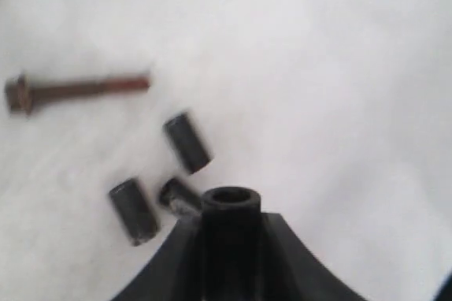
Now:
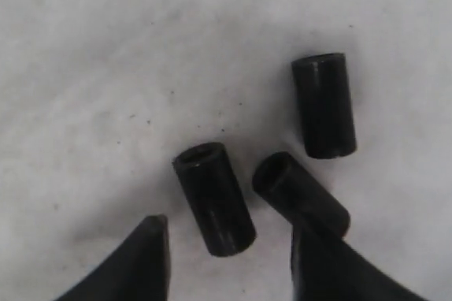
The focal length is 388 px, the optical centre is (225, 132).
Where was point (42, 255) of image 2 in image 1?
[59, 234]
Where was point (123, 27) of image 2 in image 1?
[105, 66]
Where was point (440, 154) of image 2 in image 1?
[333, 136]
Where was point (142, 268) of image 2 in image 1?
on the gripper
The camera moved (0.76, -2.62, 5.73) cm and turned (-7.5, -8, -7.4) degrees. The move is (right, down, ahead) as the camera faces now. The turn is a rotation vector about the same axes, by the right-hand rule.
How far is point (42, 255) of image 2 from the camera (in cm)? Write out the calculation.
Same point in image 1: (59, 234)
Lens distortion: small
Without the rotation = (59, 234) rotated by (7.5, 8, 7.4) degrees = (115, 161)
Shift in y = 161 - 255 = -94 px
Pixels from centre = 161 - 132 = 29 px
Depth = (focal length × move down - pixels from centre × move ahead) / shift = (388 × (-2.62) - 29 × 5.73) / (-94) = (-1016.56 - 166.17) / (-94) = -1182.73 / (-94) = 12.6 cm
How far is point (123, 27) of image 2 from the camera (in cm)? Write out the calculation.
Same point in image 1: (105, 66)
Lens distortion: small
Without the rotation = (105, 66) rotated by (7.5, 8, 7.4) degrees = (172, 4)
Shift in x = 172 - 123 = 49 px
Pixels from centre = 172 - 225 = -53 px
Depth = (focal length × move right - pixels from centre × move ahead) / shift = (388 × 0.76 - (-53) × 5.73) / 49 = (294.88 - (-303.69)) / 49 = 598.57 / 49 = 12.2 cm
